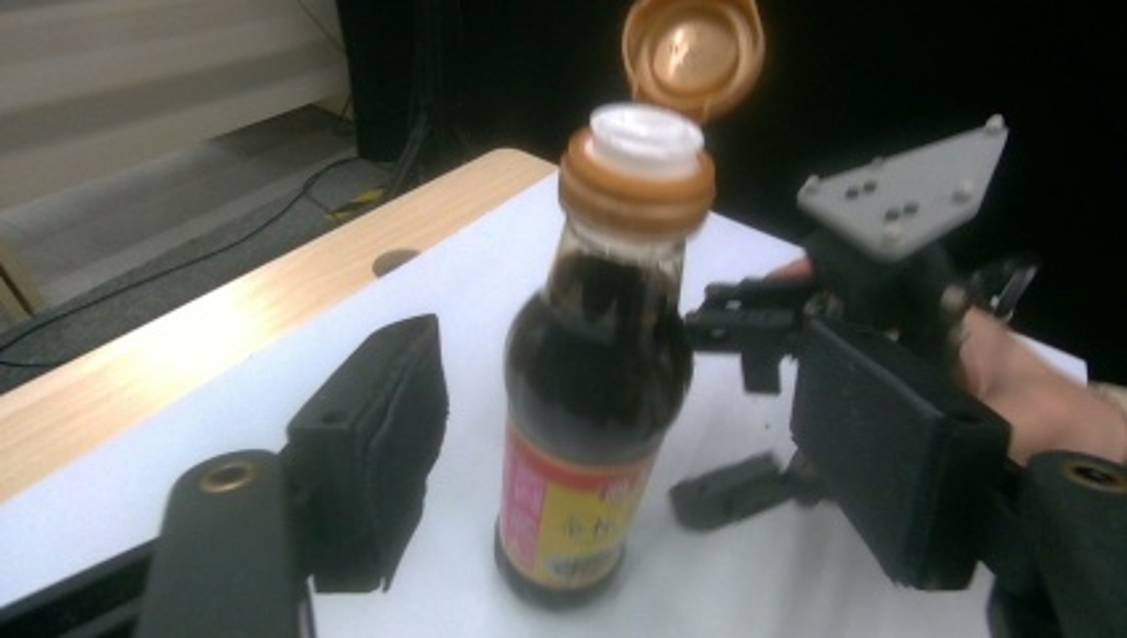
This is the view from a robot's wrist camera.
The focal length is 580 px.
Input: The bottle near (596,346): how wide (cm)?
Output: 5.8 cm
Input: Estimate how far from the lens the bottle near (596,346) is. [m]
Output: 0.172 m
